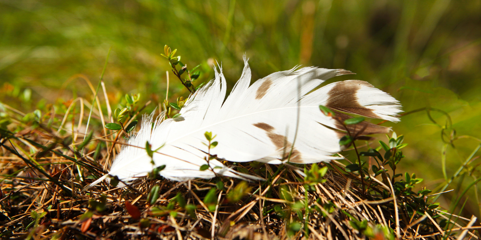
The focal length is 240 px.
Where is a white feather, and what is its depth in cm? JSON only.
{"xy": [254, 124], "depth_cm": 8.3}
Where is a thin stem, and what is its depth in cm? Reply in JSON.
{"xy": [358, 160], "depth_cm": 7.5}
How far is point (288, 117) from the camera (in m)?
0.083
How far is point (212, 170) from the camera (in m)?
0.073
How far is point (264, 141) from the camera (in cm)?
7.9
